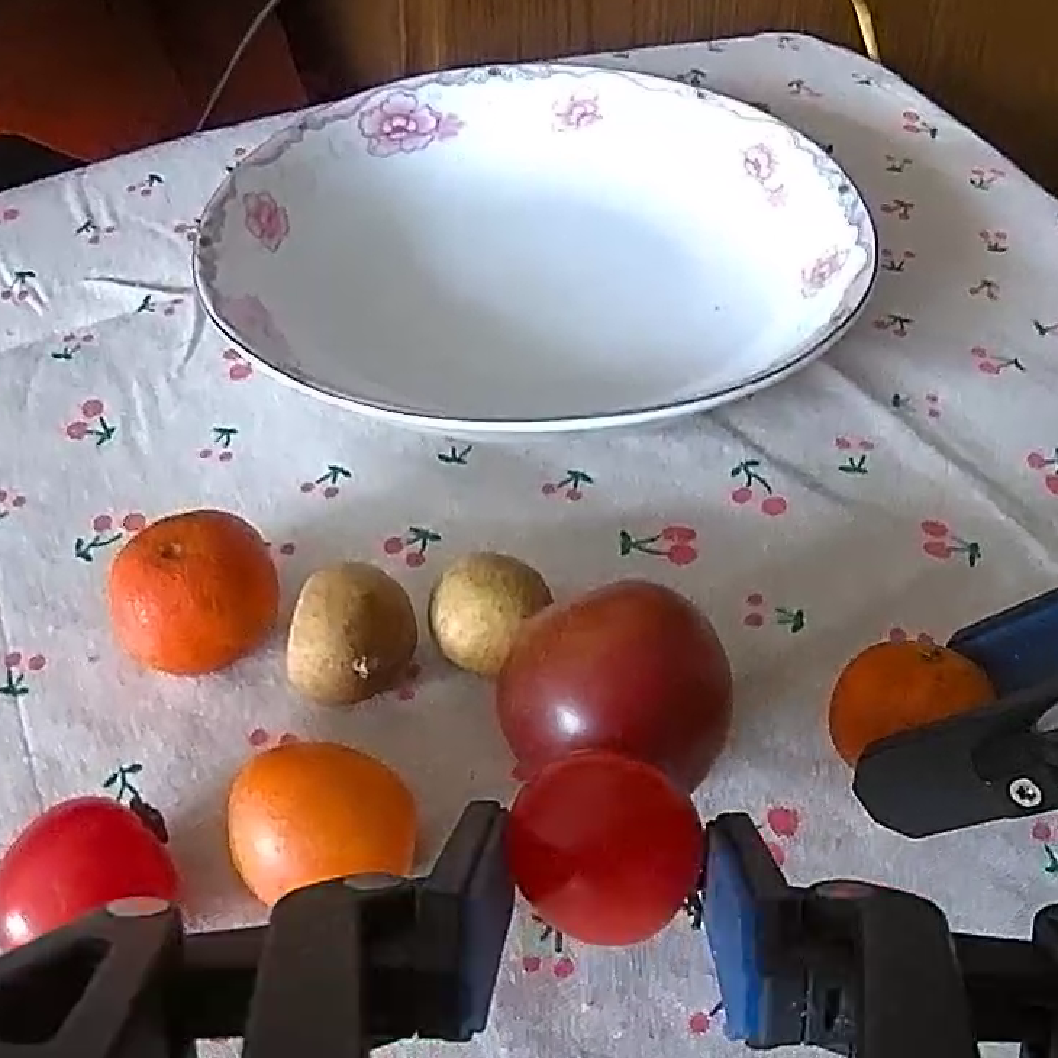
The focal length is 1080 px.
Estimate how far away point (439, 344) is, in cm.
27.9
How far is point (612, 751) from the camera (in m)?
0.15
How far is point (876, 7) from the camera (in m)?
0.45
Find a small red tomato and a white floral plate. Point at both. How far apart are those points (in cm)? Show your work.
Small red tomato: at (605, 842), depth ≈ 14.3 cm
White floral plate: at (484, 247), depth ≈ 31.1 cm
Gap in the image plane ≈ 14.0 cm
Depth gap = 31.1 - 14.3 = 16.8 cm
Distance = √(gap in the image plane² + depth gap²) = √(14.0² + 16.8²) = 21.9 cm
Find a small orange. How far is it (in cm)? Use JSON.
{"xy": [194, 587], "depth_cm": 19.7}
